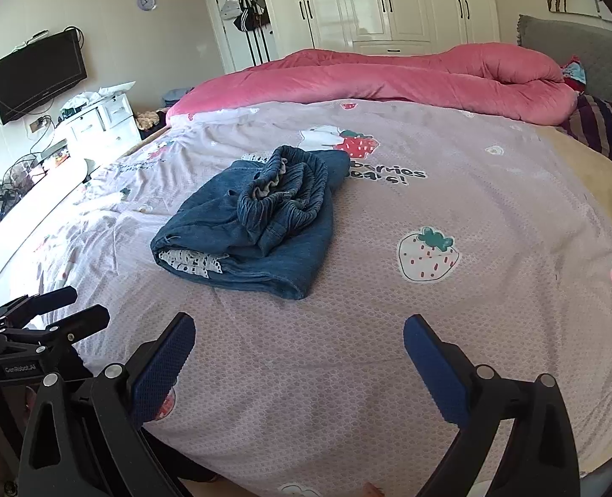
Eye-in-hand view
The camera sees the point at x=194, y=315 at a depth of 217 millimetres.
Comparing the point at x=118, y=288 with the point at x=246, y=274, the nearer to the camera is the point at x=246, y=274.
Relative to the camera, the point at x=214, y=297 sits at a depth of 230 millimetres.
From where the picture was taken, the gathered elastic waistband at x=284, y=189 is about 243 millimetres away.
Of the point at x=258, y=27 and the point at x=358, y=208, the camera is farther from the point at x=258, y=27.
